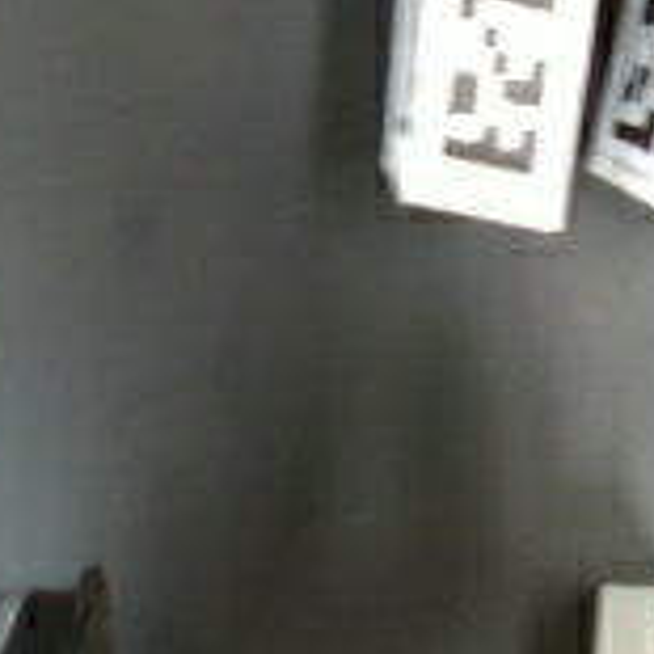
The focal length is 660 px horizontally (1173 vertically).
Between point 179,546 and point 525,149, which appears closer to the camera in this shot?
point 525,149

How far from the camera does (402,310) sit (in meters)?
0.162

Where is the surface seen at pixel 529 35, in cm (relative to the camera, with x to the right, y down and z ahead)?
(3.8, -3.1, 12.5)

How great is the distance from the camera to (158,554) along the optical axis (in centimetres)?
16.7

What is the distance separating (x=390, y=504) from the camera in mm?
169

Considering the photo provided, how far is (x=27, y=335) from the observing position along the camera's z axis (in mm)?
158

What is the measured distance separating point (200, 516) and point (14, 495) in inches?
1.71

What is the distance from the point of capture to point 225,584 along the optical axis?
0.170 m

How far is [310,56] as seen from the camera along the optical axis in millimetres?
152

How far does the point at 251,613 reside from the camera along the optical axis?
0.171m

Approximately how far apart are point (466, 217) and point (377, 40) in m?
0.032

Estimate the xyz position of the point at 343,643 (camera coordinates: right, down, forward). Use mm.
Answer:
(4, 46, 174)

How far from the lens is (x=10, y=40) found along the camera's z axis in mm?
148

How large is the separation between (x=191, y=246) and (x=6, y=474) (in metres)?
0.054

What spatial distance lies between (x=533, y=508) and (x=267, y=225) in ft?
0.260

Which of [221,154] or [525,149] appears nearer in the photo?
[525,149]

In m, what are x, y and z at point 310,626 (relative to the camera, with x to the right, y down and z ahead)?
(-0.004, 0.043, 0.173)

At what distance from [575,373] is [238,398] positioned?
0.084m

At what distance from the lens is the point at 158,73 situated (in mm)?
151

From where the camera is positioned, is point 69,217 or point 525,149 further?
point 69,217

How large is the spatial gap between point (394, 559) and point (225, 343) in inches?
2.09
